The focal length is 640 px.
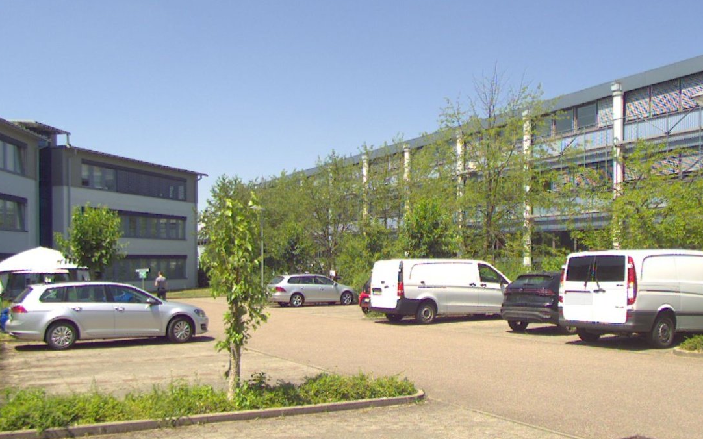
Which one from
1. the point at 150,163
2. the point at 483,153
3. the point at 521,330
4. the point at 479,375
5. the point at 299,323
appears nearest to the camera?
the point at 479,375

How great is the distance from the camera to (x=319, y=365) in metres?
10.9

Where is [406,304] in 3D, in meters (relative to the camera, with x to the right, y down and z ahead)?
(1.56, 2.36, 18.51)

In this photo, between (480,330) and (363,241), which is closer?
(480,330)

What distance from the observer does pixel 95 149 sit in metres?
44.4

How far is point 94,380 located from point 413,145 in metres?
33.2

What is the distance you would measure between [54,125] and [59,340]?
31.9 m

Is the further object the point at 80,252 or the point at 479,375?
the point at 80,252

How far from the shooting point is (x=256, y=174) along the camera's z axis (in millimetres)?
51021

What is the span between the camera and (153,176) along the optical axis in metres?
51.5

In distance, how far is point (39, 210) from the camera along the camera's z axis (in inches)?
1673

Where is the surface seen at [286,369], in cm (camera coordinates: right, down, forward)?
(-106, 238, 1044)

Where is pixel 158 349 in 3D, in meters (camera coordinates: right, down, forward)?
(-4.09, 2.65, 13.40)

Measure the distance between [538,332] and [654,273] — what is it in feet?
11.7

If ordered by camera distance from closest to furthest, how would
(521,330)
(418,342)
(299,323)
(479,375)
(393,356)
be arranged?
(479,375)
(393,356)
(418,342)
(521,330)
(299,323)

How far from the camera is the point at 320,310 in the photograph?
994 inches

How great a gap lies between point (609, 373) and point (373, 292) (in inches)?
421

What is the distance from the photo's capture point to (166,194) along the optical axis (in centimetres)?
5288

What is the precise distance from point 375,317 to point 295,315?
3523mm

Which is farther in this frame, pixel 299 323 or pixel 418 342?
pixel 299 323

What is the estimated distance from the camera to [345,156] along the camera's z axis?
44344 mm

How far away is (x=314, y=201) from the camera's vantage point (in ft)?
130

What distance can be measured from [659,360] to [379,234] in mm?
23793
